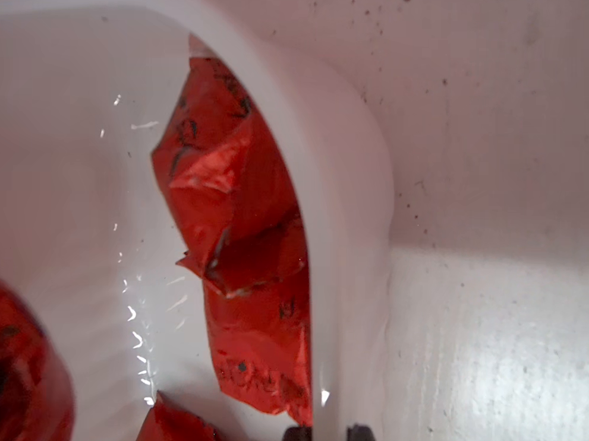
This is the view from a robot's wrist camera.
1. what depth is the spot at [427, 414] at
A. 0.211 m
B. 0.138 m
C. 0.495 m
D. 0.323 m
B.
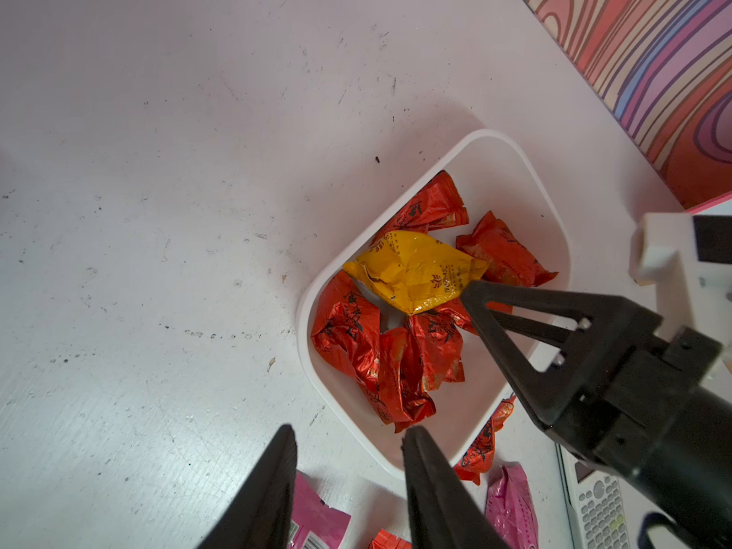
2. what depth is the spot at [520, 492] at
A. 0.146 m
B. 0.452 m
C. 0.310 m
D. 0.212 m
C.
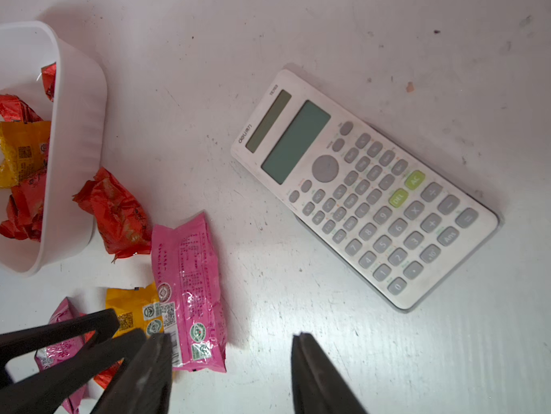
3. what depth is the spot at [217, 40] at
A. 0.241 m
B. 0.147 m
A.
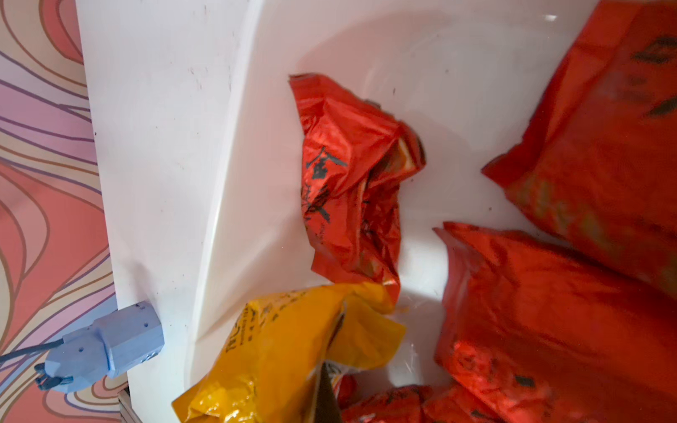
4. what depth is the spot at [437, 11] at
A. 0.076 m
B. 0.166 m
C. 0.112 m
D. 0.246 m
C.
